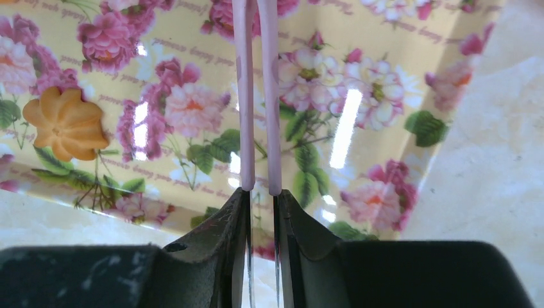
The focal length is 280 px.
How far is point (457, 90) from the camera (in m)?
0.136
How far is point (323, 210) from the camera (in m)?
0.170
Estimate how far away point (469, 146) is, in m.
0.160
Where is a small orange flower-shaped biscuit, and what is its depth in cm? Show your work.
Location: (65, 118)
Edges: (58, 89), (71, 159)
Size in the image = √((71 - 58)² + (159 - 89)²) = 71 px
Actual size ≈ 4.0 cm
Depth = focal length × actual size / size in the image = 280 × 4.0 / 71 = 15.8 cm
